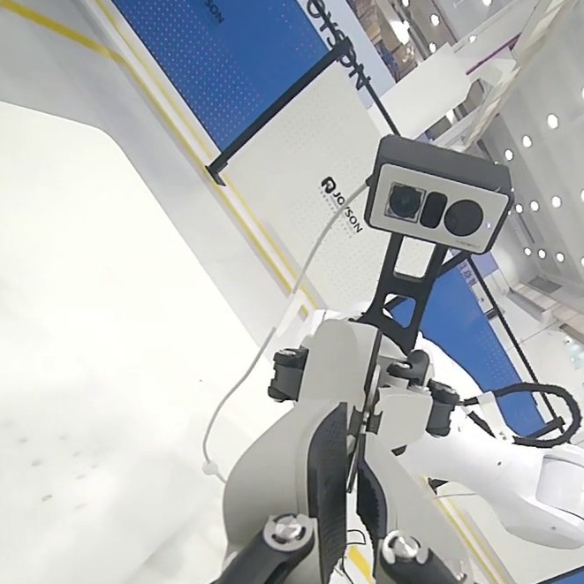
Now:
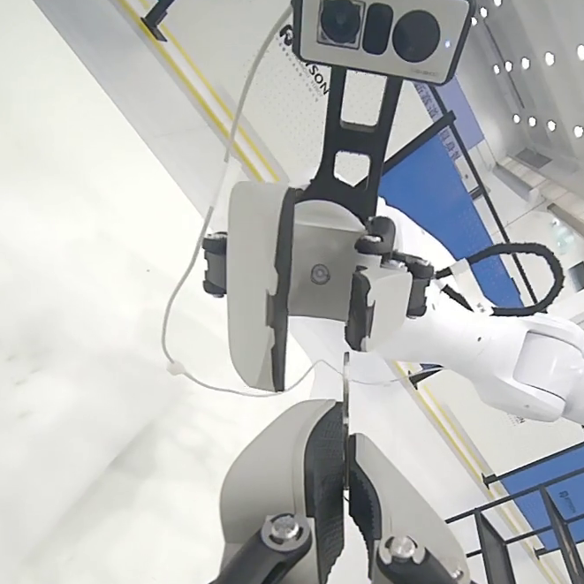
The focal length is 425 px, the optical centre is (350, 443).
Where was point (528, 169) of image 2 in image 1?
[540, 293]
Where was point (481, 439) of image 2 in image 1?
[503, 554]
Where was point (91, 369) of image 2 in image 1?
[142, 467]
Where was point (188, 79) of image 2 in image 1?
[241, 216]
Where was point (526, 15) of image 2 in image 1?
[534, 166]
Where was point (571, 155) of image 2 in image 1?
[580, 282]
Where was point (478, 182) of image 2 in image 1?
[493, 304]
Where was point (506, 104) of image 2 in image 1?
[518, 239]
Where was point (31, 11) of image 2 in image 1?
[124, 166]
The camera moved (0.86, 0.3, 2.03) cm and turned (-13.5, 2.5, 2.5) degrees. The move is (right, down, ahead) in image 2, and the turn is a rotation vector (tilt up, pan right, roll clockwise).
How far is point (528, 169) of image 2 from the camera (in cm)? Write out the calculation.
Same point in image 1: (540, 293)
Lens distortion: too large to triangulate
Depth by eye ≈ 612.1 cm
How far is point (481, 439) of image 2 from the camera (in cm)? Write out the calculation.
Same point in image 1: (503, 554)
Lens distortion: small
Without the rotation = (503, 554) rotated by (13.5, -2.5, -2.5) degrees = (480, 445)
Shift in y = 445 - 439 = 6 px, too small to triangulate
Depth by eye ≈ 415.2 cm
